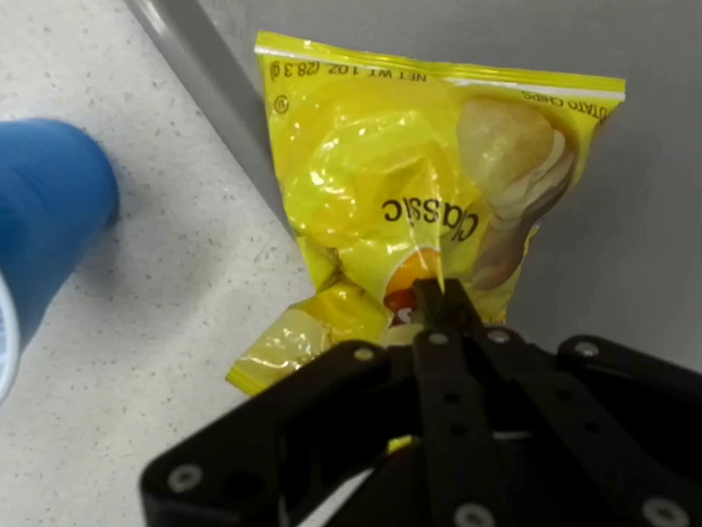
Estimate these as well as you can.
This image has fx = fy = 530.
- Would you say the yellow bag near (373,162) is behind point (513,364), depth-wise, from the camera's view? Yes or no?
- yes
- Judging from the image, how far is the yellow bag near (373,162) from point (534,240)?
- It comes to 12.5cm.
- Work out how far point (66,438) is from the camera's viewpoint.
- Looks like 30.1cm.
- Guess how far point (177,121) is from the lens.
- I'd estimate 23.1cm.
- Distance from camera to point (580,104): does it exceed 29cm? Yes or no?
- no
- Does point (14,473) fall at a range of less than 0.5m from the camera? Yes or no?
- yes
